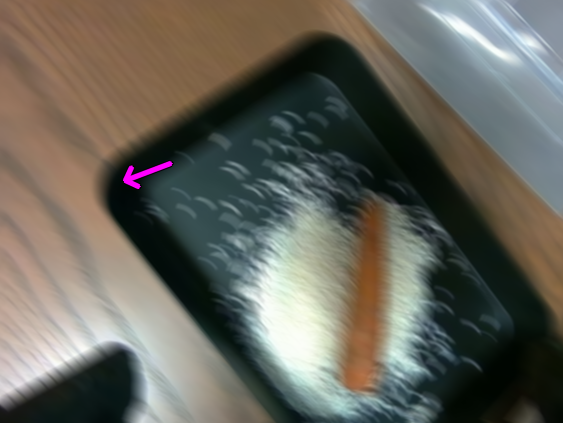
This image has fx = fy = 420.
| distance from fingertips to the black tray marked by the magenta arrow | 21cm |
